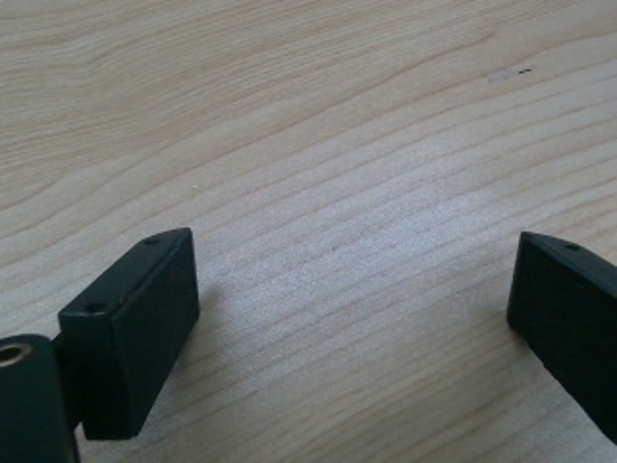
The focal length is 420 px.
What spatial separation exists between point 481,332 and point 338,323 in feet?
0.115

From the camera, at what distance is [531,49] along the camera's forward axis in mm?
150

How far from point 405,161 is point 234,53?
7.4 centimetres

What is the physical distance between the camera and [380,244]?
0.372ft

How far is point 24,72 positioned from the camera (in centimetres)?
14.5

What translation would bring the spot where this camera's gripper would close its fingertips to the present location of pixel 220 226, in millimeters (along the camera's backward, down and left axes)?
(-3, -9, 35)

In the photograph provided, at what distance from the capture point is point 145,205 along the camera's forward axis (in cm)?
12.0

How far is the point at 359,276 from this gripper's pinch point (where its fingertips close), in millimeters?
7

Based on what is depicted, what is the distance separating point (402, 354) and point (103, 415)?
0.212 ft

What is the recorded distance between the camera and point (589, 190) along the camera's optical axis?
121mm

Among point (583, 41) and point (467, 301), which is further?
point (583, 41)

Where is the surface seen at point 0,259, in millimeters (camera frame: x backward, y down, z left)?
(-112, 7, 82)

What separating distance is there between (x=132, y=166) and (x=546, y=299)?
4.48 inches

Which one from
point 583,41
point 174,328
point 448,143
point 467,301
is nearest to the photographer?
point 174,328

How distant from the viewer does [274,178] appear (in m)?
0.124

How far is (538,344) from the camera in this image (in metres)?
0.084

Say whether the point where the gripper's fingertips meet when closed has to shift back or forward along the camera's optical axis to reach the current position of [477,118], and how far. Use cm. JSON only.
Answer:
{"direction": "forward", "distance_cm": 2.1}

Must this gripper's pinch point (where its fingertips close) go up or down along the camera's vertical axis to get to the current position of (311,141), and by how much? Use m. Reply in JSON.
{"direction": "up", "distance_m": 0.035}

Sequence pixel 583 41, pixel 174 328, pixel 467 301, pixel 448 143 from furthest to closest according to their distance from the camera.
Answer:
1. pixel 583 41
2. pixel 448 143
3. pixel 467 301
4. pixel 174 328

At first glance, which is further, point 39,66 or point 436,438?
point 39,66

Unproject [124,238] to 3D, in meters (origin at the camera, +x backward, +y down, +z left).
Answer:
(-0.115, 0.002, 0.050)

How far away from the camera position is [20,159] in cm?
12.7

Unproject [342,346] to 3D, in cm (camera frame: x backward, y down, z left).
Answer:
(-10.1, 2.8, -0.8)

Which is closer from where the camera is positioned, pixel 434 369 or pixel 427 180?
pixel 434 369

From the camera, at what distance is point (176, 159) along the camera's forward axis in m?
0.127

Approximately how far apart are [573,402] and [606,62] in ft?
0.396

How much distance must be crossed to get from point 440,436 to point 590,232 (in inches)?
2.78
